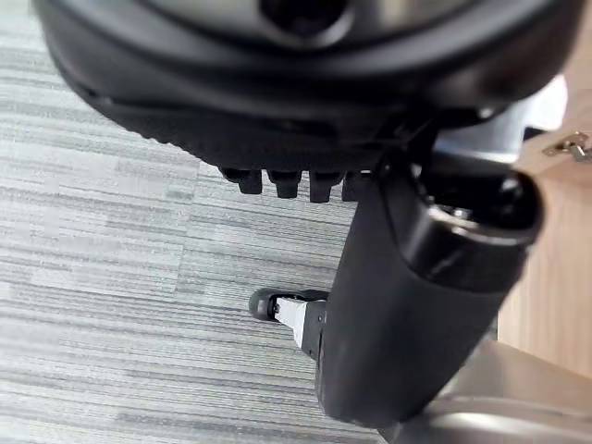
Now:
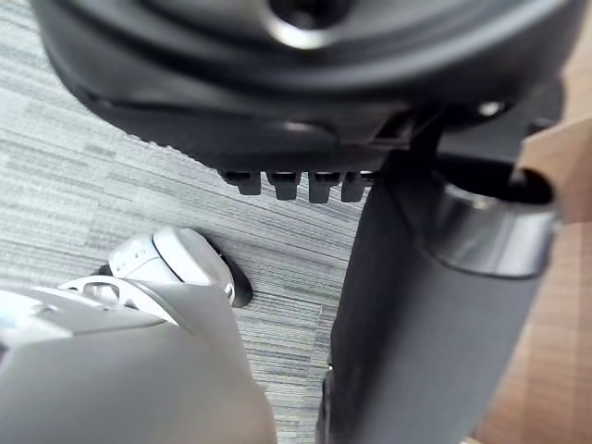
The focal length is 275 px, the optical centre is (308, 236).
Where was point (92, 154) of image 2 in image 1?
[173, 200]
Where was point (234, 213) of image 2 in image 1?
[314, 237]
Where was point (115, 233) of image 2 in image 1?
[200, 275]
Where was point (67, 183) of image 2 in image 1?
[156, 232]
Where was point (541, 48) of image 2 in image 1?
on the gripper
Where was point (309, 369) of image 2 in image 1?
hidden
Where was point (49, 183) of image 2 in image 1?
[141, 235]
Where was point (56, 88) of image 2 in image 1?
[137, 143]
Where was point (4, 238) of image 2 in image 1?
[109, 291]
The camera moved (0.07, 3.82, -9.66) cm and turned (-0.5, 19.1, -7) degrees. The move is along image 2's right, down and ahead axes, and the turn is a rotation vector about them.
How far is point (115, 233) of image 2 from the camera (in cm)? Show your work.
Match in image 1: (200, 275)
Lens distortion: small
With the camera's turn undone = (200, 275) rotated by (0.5, -19.1, 7) degrees = (68, 258)
Parallax in x = 68 - 115 = -47 px
Pixels from centre = 68 - 308 = -240 px
Depth = (focal length · move right - pixels from centre · move ahead) / parallax = (275 · 0.07 - (-240) · (-9.66)) / (-47) = (19.25 - 2318.4) / (-47) = -2299.15 / (-47) = 48.9 cm
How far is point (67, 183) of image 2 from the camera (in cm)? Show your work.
Match in image 1: (156, 232)
Lens distortion: small
With the camera's turn undone = (156, 232) rotated by (0.5, -19.1, 7) degrees = (5, 197)
Parallax in x = 5 - 67 = -62 px
Pixels from centre = 5 - 308 = -303 px
Depth = (focal length · move right - pixels from centre · move ahead) / parallax = (275 · 0.07 - (-303) · (-9.66)) / (-62) = (19.25 - 2926.98) / (-62) = -2907.73 / (-62) = 46.9 cm
